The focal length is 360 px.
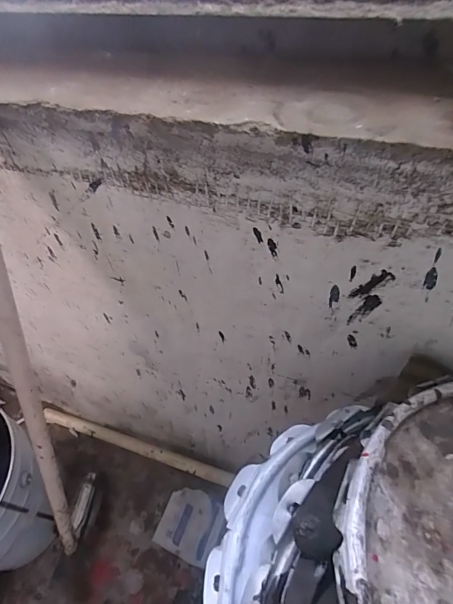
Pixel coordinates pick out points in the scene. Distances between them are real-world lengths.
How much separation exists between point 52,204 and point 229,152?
0.194m

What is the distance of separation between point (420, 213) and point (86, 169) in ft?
0.804

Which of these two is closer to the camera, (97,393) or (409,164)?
(409,164)

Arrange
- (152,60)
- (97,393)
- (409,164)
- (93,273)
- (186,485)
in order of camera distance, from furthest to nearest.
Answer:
(186,485), (97,393), (93,273), (152,60), (409,164)

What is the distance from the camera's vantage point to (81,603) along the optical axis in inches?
31.35

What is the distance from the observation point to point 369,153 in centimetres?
21.3

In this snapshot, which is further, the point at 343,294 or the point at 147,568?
the point at 147,568

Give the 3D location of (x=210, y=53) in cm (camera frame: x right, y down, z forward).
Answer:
(-1.4, -19.2, 26.0)

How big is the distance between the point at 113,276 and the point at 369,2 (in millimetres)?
321

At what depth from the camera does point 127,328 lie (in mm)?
495

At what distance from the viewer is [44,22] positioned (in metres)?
0.265

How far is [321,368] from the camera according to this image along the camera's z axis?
42.3cm

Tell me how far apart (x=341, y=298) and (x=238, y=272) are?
0.295 ft

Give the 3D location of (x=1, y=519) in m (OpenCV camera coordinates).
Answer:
(-0.405, 0.381, 0.612)

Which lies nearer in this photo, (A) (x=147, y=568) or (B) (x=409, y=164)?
(B) (x=409, y=164)

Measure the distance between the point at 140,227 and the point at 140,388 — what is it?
0.448 meters

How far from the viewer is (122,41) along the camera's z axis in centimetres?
26.6

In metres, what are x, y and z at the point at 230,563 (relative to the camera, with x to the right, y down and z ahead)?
(-0.001, 0.182, 0.271)

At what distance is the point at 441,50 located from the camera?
225 mm

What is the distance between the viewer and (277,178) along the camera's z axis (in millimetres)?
242

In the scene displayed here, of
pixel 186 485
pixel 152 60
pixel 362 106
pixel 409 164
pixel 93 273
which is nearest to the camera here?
pixel 409 164

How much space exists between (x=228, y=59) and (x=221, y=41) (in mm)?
13

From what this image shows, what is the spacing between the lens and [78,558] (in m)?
0.848
